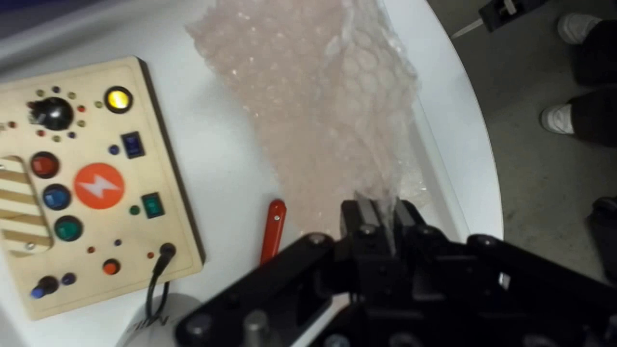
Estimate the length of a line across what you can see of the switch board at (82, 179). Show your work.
Real size ≈ 20.4 cm
Endpoints: (51, 73), (117, 296)
Size in pixels = √((117 - 51)² + (296 - 73)²) = 233 px
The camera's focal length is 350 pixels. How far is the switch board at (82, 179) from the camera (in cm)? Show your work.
Distance = focal length × real size / size in pixels = 350 × 20.4 / 233 = 30.6 cm
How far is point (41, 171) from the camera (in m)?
0.303
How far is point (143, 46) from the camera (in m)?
0.324
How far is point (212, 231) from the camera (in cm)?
34.8
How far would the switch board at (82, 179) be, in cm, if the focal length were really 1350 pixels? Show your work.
Distance = focal length × real size / size in pixels = 1350 × 20.4 / 233 = 118.2 cm
